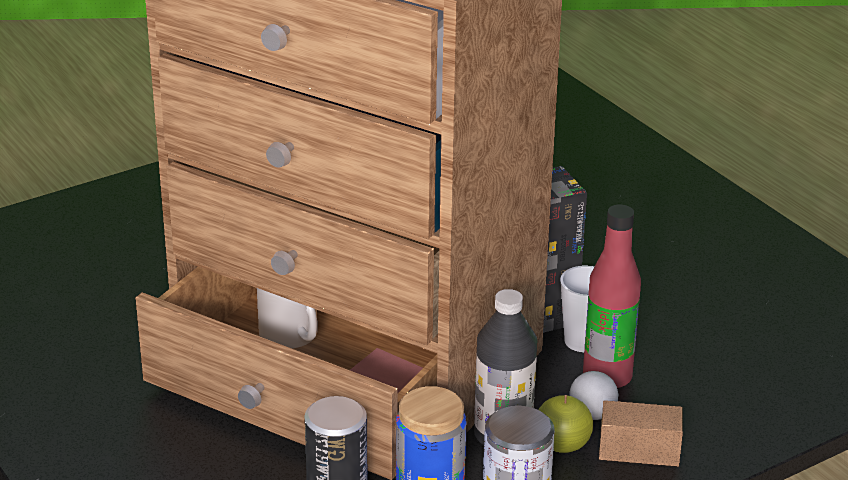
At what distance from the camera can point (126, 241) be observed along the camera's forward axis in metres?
2.392

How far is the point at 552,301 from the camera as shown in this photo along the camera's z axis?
220.5 cm

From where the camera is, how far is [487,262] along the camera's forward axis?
6.463 ft

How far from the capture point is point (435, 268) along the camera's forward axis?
6.266 feet

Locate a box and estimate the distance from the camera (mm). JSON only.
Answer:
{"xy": [641, 433], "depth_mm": 1995}

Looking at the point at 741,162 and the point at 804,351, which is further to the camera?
the point at 741,162

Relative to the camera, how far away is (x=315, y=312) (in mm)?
2111

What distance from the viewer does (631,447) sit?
2.007 m

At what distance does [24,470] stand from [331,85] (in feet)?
1.863

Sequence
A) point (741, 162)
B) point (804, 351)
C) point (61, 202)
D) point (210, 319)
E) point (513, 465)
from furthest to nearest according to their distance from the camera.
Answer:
point (741, 162) → point (61, 202) → point (804, 351) → point (210, 319) → point (513, 465)

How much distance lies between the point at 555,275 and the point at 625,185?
38.3cm

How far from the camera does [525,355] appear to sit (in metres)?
1.970

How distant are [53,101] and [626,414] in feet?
7.832

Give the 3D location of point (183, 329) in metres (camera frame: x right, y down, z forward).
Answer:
(-0.273, 0.102, 2.030)

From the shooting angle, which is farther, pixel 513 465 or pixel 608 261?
pixel 608 261

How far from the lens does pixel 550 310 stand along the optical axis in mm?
2212

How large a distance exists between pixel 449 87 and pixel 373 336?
1.649 feet

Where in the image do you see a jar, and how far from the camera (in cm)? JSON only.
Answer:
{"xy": [430, 435], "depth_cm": 186.8}

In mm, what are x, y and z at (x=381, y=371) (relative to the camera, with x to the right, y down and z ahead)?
(-51, 156, 2124)
